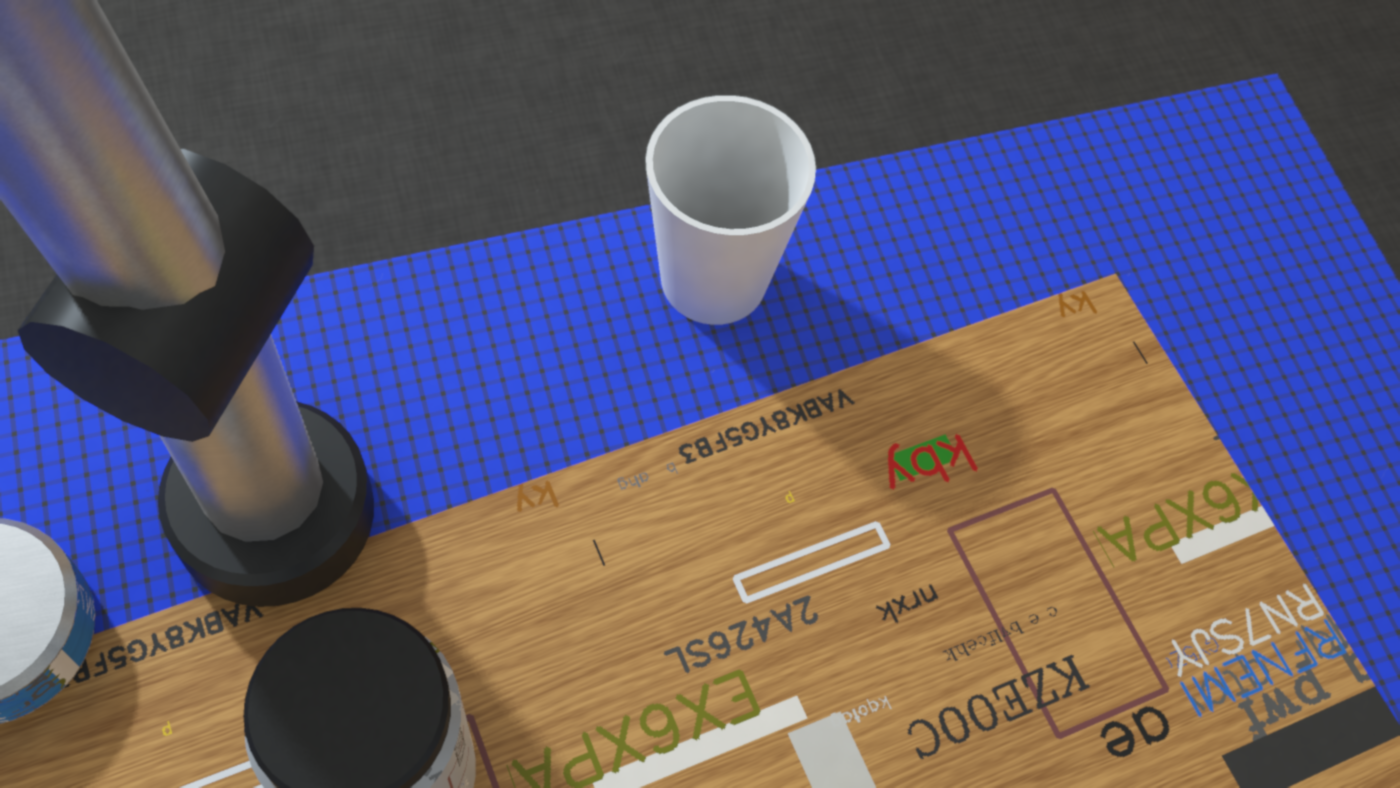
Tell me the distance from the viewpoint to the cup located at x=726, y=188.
75.0cm

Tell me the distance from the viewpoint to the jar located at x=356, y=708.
54.2cm

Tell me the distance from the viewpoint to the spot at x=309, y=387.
72.8cm

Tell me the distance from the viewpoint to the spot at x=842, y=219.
79.5cm

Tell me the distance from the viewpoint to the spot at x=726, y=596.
69.3cm

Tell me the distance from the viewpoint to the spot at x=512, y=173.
159.7cm

